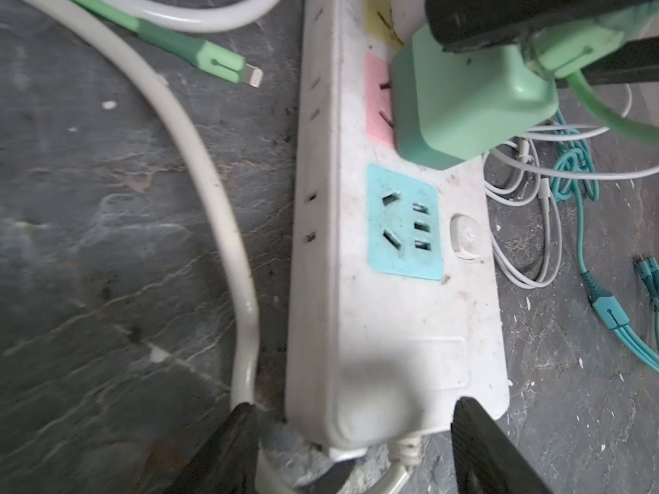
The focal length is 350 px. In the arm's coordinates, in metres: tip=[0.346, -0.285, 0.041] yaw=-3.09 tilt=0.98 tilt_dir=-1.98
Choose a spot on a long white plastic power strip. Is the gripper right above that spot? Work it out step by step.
Long white plastic power strip: pixel (398, 342)
Where the gripper would land: (354, 427)
Error right in the image ~ 0.012 m
Error up in the image ~ 0.020 m
Image right, in the arm's axes = (cos(yaw), sin(yaw)) = (cos(-3.09), sin(-3.09)) = (-0.999, -0.052)
Image up, in the arm's axes = (-sin(yaw), cos(yaw)) = (0.052, -0.999)
Move = error right * image right + error up * image up = 0.012 * (-0.999, -0.052) + 0.020 * (0.052, -0.999) = (-0.011, -0.021) m
Target = tip + move = (0.346, -0.285) + (-0.011, -0.021) = (0.335, -0.306) m
Distance to move = sqrt((-0.011)**2 + (-0.021)**2) = 0.024 m
Lined up (within 0.02 m)? 0.024 >= 0.02, so no
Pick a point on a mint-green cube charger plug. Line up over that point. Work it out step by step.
Mint-green cube charger plug: pixel (463, 108)
Where the gripper would land: (354, 427)
Error right in the image ~ 0.012 m
Error up in the image ~ 0.078 m
Image right, in the arm's axes = (cos(yaw), sin(yaw)) = (cos(-3.09), sin(-3.09)) = (-0.999, -0.052)
Image up, in the arm's axes = (-sin(yaw), cos(yaw)) = (0.052, -0.999)
Move = error right * image right + error up * image up = 0.012 * (-0.999, -0.052) + 0.078 * (0.052, -0.999) = (-0.008, -0.079) m
Target = tip + move = (0.346, -0.285) + (-0.008, -0.079) = (0.338, -0.364) m
Distance to move = sqrt((-0.008)**2 + (-0.079)**2) = 0.079 m
Already lined up (within 0.02 m)? 0.079 >= 0.02, so no
